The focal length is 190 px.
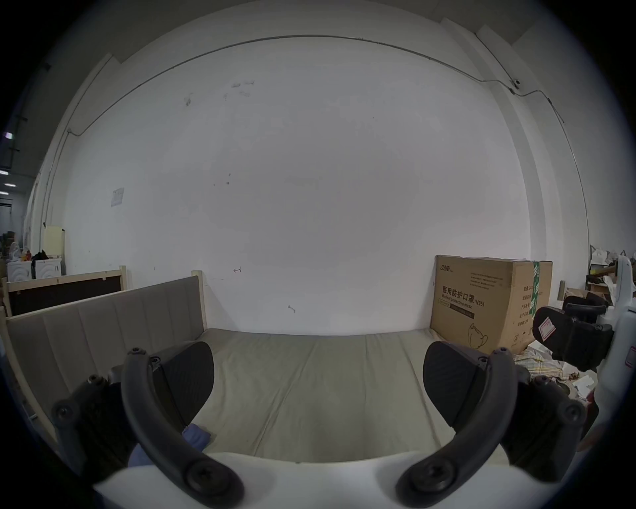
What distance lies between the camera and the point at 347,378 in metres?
0.643

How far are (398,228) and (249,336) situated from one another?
1.102m

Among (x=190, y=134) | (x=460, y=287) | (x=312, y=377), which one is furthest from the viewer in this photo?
(x=190, y=134)

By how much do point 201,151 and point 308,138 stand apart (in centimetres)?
75.4

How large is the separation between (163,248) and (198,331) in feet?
2.073

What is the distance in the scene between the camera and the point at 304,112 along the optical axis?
103.4cm

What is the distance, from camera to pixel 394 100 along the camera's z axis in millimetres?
1026

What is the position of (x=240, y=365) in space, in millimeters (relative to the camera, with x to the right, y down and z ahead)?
(-345, 488, 696)

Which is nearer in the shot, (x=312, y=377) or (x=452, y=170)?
(x=312, y=377)

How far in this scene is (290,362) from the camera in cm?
76.1

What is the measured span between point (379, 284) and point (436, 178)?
827 millimetres

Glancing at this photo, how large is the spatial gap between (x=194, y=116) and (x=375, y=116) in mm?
1369

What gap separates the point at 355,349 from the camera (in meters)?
0.886

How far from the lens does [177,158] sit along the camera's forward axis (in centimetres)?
100.9

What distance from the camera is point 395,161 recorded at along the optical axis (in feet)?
3.458

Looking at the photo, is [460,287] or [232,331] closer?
[460,287]

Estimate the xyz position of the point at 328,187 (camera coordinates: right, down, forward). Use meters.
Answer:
(0.057, -0.401, 1.058)

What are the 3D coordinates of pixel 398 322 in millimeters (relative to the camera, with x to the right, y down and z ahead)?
(518, 434, 1091)

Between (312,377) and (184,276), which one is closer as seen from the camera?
(312,377)

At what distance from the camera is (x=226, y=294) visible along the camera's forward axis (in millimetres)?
1062

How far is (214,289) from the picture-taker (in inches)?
41.69

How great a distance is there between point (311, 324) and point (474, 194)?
4.908 feet

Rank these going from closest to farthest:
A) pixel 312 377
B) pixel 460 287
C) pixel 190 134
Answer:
pixel 312 377, pixel 460 287, pixel 190 134
